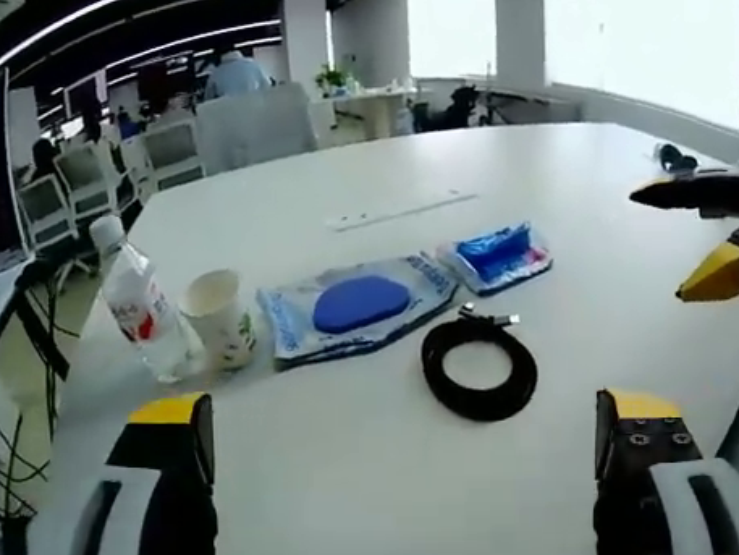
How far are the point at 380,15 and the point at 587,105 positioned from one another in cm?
364.4

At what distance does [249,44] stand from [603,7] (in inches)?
214.82

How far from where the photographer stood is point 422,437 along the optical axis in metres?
0.246

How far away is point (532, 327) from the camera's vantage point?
0.328 metres

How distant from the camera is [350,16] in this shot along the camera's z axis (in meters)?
4.746

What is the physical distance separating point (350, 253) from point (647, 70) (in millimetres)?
2531

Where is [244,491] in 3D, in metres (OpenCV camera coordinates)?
(-0.097, 0.164, 0.214)

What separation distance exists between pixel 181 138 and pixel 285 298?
2304 mm

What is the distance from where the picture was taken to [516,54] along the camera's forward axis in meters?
2.359

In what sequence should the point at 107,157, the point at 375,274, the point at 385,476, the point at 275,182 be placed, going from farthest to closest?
1. the point at 107,157
2. the point at 275,182
3. the point at 375,274
4. the point at 385,476

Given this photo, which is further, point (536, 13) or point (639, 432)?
point (536, 13)

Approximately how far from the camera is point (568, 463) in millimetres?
201

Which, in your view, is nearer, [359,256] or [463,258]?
[463,258]

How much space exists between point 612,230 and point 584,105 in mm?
2293

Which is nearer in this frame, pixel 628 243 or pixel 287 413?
pixel 287 413

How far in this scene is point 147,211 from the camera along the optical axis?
0.775 metres

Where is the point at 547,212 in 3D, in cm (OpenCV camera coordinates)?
(31.8, -11.3, 54.7)

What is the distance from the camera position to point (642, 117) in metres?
1.581

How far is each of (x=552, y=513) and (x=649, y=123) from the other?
252.6 cm

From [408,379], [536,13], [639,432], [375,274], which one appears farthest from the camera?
[536,13]

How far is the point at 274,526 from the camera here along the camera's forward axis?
190 millimetres

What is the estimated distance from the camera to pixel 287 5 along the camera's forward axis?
4.109 metres

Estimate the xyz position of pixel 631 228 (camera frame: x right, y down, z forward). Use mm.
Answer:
(462, -78, 473)
